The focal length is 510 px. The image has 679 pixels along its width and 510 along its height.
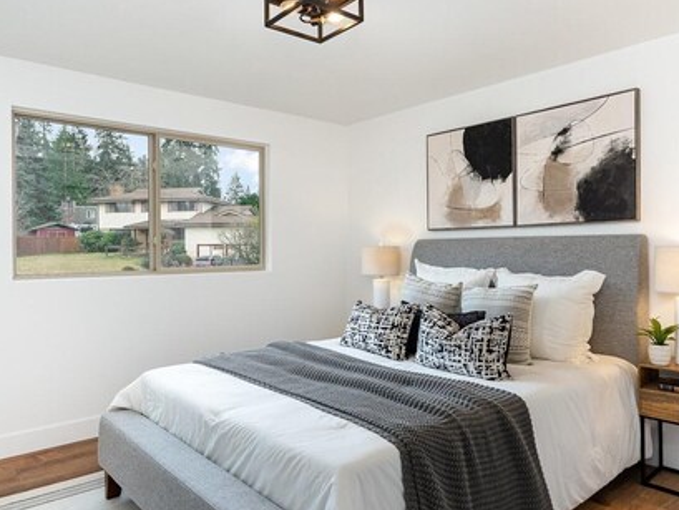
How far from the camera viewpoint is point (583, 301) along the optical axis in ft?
9.51

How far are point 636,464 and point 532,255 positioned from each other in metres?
1.35

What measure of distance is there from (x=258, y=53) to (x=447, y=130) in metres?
1.68

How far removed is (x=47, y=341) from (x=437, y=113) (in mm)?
3352

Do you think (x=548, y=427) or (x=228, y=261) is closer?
(x=548, y=427)

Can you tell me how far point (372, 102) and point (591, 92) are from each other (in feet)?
5.54

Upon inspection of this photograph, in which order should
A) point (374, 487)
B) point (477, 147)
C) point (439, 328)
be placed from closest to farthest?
point (374, 487) < point (439, 328) < point (477, 147)

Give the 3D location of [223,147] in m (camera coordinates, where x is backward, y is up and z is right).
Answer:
(-4.34, 0.93, -1.00)

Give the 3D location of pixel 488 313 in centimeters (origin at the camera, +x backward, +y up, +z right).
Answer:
(-287, -32, 84)

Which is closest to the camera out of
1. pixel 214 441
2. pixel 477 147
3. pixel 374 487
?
pixel 374 487

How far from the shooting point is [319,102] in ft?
13.9

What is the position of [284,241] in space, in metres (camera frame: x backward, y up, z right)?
(-4.60, 0.12, -0.49)

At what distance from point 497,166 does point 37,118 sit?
10.6 feet

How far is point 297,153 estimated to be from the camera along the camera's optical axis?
4.69 metres

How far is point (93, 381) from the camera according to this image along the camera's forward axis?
3.59 metres

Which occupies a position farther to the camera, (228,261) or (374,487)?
(228,261)

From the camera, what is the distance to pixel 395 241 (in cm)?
457

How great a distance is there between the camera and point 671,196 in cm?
295

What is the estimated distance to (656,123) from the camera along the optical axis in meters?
2.99

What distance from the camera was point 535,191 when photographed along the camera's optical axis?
3519 mm

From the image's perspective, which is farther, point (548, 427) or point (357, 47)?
point (357, 47)

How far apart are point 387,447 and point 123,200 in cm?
299

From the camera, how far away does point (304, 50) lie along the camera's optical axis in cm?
315
